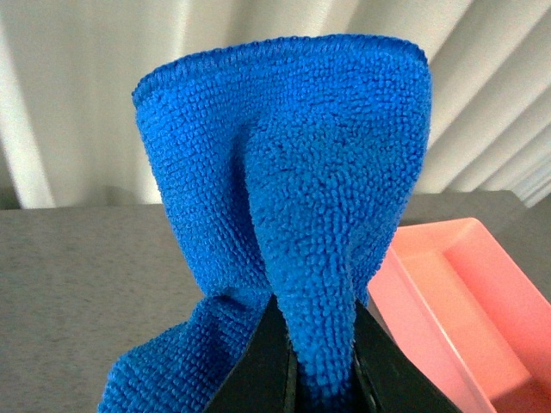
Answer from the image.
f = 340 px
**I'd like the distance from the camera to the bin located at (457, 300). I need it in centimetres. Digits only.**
59.3

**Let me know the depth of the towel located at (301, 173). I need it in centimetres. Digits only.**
7.9

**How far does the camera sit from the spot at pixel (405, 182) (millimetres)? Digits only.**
87

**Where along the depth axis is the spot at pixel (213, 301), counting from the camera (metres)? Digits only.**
0.107

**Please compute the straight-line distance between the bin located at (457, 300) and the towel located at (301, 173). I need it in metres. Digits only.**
0.622

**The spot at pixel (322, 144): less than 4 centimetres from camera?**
No.

